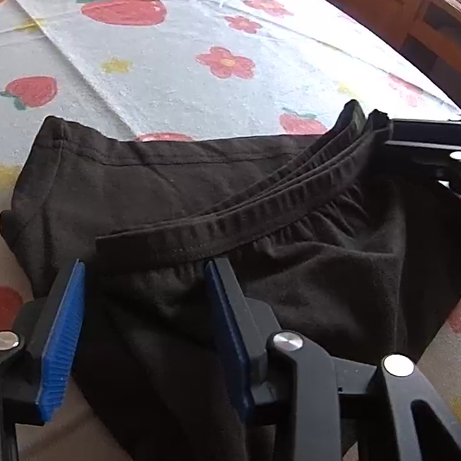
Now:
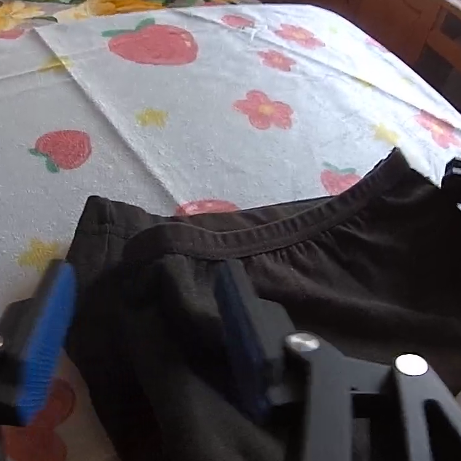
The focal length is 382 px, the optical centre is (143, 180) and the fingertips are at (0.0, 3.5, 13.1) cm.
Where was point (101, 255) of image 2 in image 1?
[54, 166]
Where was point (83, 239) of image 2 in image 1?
[38, 152]
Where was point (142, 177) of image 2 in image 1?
[103, 113]
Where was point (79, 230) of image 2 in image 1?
[35, 144]
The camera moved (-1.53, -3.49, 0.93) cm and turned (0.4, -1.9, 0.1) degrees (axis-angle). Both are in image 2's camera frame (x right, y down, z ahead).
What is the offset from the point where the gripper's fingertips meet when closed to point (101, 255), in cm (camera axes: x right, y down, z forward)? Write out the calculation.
Same point in image 1: (54, 166)
Lens distortion: small
With the camera's turn undone = (54, 166) rotated by (-0.4, 1.9, -0.1) degrees = (67, 169)
Disparity in y = 169 − 255 = -86 px
Pixels from centre = 169 − 180 = -11 px
Depth = (focal length × move down − pixels from centre × move ahead) / disparity = (382 × (-3.49) − (-11) × 0.93) / (-86) = (-1333.18 − (-10.23)) / (-86) = -1322.95 / (-86) = 15.4 cm
Right of the camera = (x − centre x) × depth / focal length = (101 − 143) × 15.4 / 382 = -1.7 cm
Down from the camera = (y − centre y) × depth / focal length = (255 − 180) × 15.4 / 382 = 3.0 cm
Offset = (right, down, depth) − fingertips = (-1.7, 3.0, 15.4) − (0.0, 3.5, 13.1) = (-1.7, -0.5, 2.3) cm
Between the fingers? no
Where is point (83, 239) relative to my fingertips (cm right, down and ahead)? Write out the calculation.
Same point in image 1: (38, 152)
Lens distortion: small
With the camera's turn undone = (38, 152) rotated by (-0.4, 1.9, -0.1) degrees = (52, 155)
Disparity in y = 155 − 239 = -84 px
Pixels from centre = 155 − 180 = -25 px
Depth = (focal length × move down − pixels from centre × move ahead) / disparity = (382 × (-3.49) − (-25) × 0.93) / (-84) = (-1333.18 − (-23.25)) / (-84) = -1309.93 / (-84) = 15.6 cm
Right of the camera = (x − centre x) × depth / focal length = (83 − 143) × 15.6 / 382 = -2.5 cm
Down from the camera = (y − centre y) × depth / focal length = (239 − 180) × 15.6 / 382 = 2.4 cm
Offset = (right, down, depth) − fingertips = (-2.5, 2.4, 15.6) − (0.0, 3.5, 13.1) = (-2.5, -1.1, 2.5) cm
Between the fingers? no
